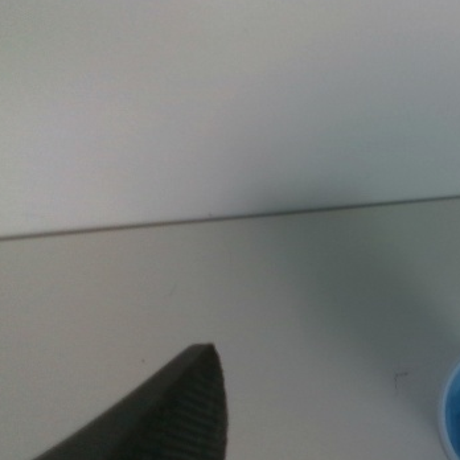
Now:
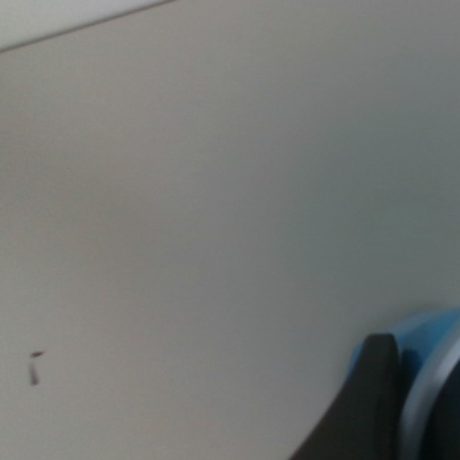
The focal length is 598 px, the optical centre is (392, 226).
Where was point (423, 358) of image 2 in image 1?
on the gripper
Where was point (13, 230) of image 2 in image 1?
out of view
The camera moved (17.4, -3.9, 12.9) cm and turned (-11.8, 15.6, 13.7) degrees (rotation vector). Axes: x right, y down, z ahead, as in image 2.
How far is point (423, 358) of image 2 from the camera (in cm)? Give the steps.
Same point in image 1: it moves with the camera, so can't triangulate
Depth: about 10.8 cm
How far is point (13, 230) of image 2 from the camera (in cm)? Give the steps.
Same point in image 1: out of view, so can't triangulate
Depth: about 26.4 cm
